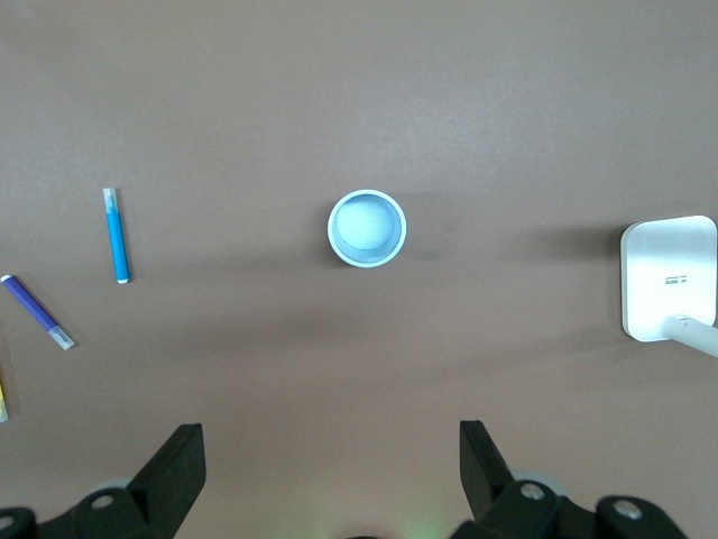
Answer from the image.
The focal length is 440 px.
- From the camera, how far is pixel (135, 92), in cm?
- ~56.7 centimetres
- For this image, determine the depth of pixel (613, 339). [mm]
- ~617 millimetres
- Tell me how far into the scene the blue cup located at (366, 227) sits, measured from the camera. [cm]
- ~58.8 centimetres
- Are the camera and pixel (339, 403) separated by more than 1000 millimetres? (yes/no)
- No
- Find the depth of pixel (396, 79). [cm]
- ~55.7 centimetres
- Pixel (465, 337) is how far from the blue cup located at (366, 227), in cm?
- ~21.2 centimetres
